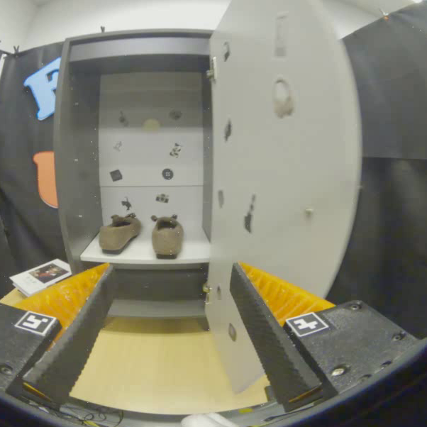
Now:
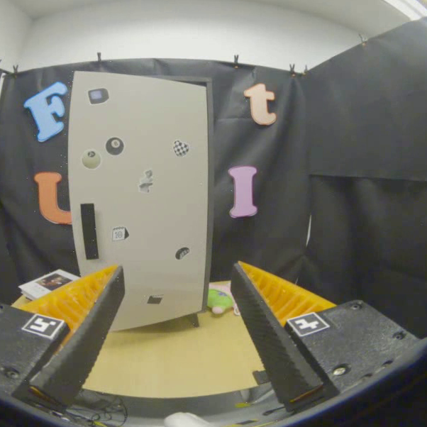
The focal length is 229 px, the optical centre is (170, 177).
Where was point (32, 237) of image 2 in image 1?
[31, 223]
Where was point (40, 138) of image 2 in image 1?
[40, 116]
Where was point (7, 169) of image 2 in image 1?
[5, 151]
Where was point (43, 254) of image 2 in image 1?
[42, 241]
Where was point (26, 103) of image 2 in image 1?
[26, 81]
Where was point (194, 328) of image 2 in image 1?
[205, 333]
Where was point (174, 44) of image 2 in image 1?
[184, 16]
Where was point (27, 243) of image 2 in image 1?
[26, 231]
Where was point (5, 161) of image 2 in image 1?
[3, 142]
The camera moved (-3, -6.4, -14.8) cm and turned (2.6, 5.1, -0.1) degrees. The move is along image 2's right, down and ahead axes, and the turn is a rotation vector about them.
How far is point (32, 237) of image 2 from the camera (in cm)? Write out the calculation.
Same point in image 1: (31, 223)
Lens distortion: too large to triangulate
Depth by eye ≈ 102.5 cm
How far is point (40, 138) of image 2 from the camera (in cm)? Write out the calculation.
Same point in image 1: (40, 116)
Lens distortion: too large to triangulate
Depth by eye ≈ 105.3 cm
